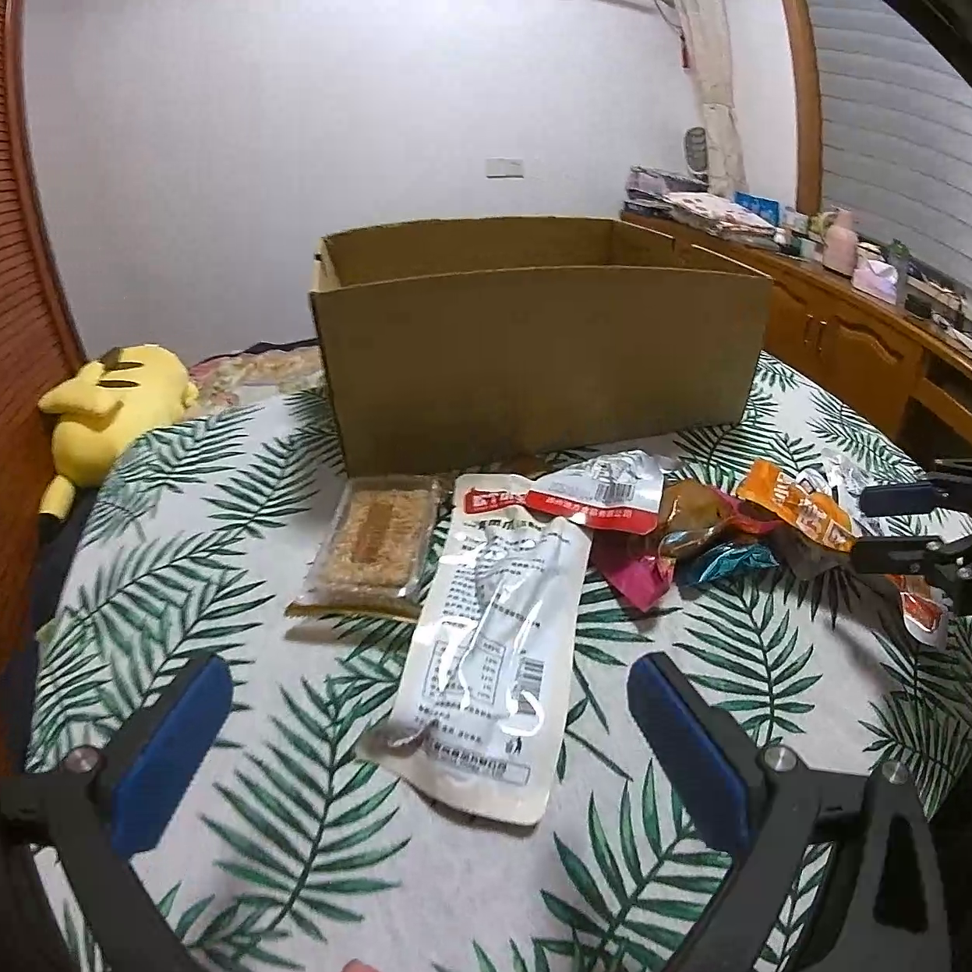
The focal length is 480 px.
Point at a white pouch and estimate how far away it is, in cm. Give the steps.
Pixel: (491, 648)
Edges: (418, 617), (572, 674)
Size in pixels = √((572 − 418)² + (674 − 617)²) = 164 px
Real size ≈ 6.7 cm
Depth = focal length × real size / size in pixels = 480 × 6.7 / 164 = 19.6 cm
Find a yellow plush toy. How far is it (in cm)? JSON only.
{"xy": [111, 406], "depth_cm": 70.4}
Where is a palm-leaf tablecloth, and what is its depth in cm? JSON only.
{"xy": [295, 788], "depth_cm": 15.8}
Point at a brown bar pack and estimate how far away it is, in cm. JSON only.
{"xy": [376, 539], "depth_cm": 23.1}
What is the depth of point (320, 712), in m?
0.184
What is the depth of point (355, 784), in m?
0.159
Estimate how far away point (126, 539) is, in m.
0.274
